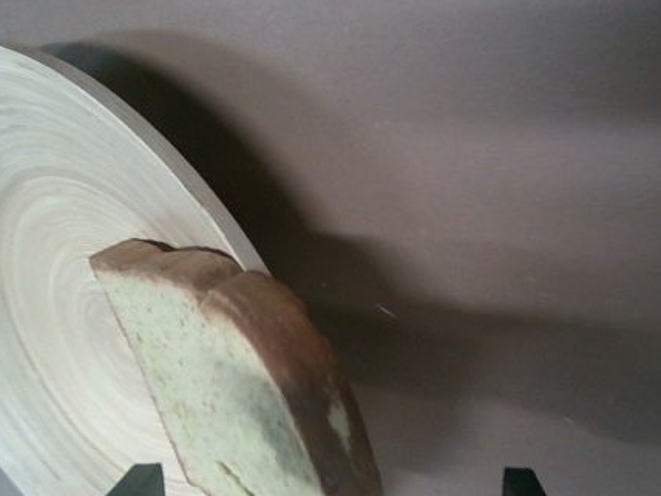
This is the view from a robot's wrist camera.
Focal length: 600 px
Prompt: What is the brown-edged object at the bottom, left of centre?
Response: A piece of bread

Prompt: What depth would a depth sensor at the camera report for the point at <176, 493>? I need it in inches. No need to be exact. Leave out the unit.
Response: 13

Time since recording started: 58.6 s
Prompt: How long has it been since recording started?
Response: It has been 58.6 seconds since recording started.

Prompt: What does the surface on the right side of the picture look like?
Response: It is a plain, dull brownish surface with shadows across it.

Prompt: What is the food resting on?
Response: A round, pale plate or board

